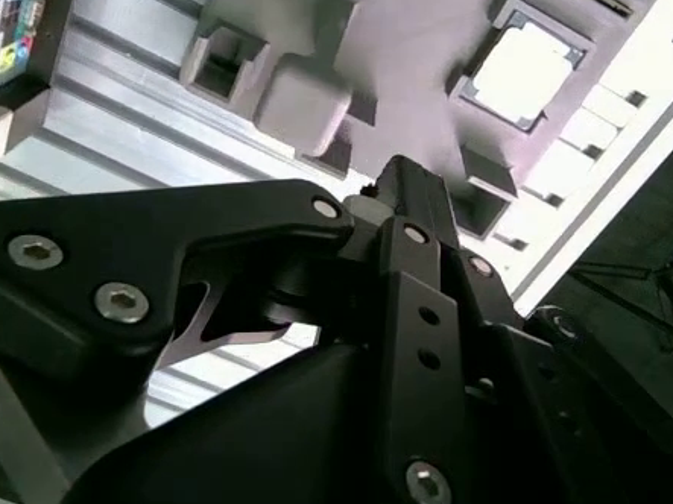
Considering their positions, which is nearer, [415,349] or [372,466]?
[372,466]

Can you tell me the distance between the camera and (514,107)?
1.092ft

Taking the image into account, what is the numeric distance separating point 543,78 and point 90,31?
0.260 metres

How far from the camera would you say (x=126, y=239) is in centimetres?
8.9

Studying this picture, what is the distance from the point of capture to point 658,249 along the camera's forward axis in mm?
1355

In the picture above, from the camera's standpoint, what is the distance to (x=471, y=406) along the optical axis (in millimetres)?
94

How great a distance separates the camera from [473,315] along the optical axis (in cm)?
11.3

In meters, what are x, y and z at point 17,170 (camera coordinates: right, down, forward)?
(-0.212, -0.054, 0.406)

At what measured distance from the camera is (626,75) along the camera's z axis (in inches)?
13.32

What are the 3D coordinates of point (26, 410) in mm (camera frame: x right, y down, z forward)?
(-36, 19, 72)

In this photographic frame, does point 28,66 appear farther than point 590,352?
Yes

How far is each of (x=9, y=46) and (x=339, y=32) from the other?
0.180 m

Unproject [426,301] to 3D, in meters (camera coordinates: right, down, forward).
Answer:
(0.015, 0.008, 0.100)

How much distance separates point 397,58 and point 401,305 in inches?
10.70

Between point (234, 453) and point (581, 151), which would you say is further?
point (581, 151)

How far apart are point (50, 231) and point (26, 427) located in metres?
0.026

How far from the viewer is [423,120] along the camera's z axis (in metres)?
0.358

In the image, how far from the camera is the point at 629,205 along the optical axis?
1.298m

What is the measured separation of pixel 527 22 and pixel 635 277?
1.189m

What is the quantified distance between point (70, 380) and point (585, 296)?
1481 mm

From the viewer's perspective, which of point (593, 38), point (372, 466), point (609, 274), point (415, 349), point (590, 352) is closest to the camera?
point (372, 466)

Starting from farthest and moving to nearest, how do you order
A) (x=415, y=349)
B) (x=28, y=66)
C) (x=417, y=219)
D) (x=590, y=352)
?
(x=28, y=66) → (x=417, y=219) → (x=590, y=352) → (x=415, y=349)

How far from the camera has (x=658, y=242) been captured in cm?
134.5
